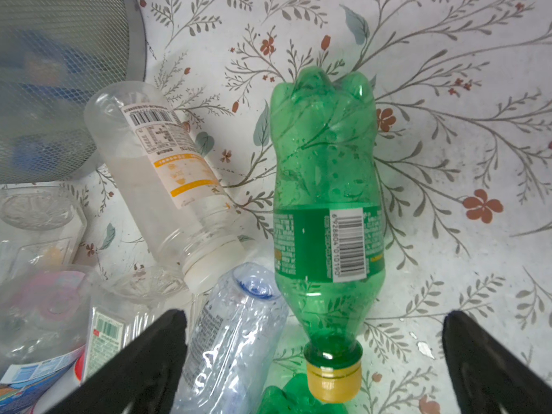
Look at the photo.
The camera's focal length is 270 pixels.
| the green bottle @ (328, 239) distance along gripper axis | 0.038 m. |
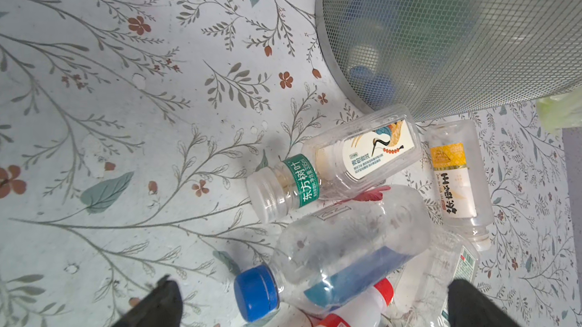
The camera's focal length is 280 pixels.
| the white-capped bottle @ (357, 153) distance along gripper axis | 0.144 m. |
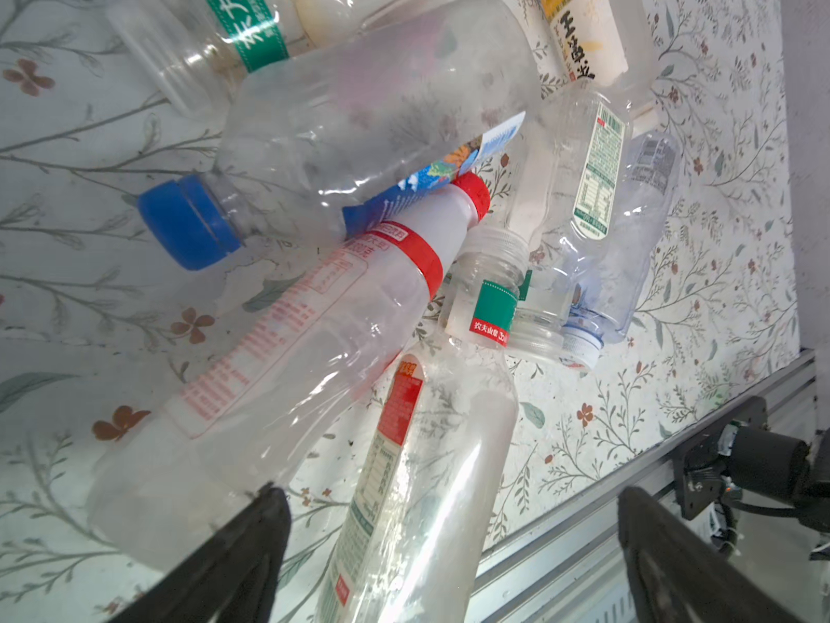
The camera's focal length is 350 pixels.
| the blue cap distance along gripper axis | 0.065 m. |
